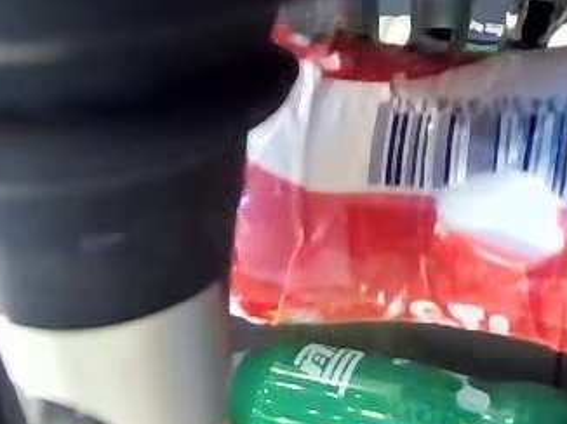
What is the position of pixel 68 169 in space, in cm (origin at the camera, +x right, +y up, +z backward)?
(-2.1, 0.4, -5.6)

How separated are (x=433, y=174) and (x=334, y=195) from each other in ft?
0.069

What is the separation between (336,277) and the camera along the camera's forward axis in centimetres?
11.2

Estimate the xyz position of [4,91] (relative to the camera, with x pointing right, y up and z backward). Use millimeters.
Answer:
(-26, 11, -52)

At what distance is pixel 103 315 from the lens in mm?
69

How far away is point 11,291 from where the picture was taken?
0.220 ft

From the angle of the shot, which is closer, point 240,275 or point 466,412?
point 240,275

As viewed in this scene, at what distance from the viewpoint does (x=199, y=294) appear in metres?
0.072

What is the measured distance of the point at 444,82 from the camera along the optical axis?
0.105 meters

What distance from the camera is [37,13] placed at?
47mm

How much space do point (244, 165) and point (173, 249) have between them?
1.4 centimetres

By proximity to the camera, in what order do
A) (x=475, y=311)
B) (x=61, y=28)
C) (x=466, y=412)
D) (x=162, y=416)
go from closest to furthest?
(x=61, y=28) → (x=162, y=416) → (x=475, y=311) → (x=466, y=412)

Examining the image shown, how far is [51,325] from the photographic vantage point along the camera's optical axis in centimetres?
7.0

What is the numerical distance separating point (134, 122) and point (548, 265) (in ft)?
0.251

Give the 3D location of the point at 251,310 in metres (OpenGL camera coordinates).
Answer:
(-0.007, -0.022, -0.123)

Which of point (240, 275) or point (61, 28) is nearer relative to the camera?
point (61, 28)

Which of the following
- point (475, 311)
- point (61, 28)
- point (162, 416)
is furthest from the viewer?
point (475, 311)

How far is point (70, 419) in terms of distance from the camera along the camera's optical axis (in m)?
0.076

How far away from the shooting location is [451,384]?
0.230m

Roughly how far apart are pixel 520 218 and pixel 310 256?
0.143ft

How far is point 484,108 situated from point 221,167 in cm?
6.0

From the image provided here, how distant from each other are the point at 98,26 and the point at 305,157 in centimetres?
6.7
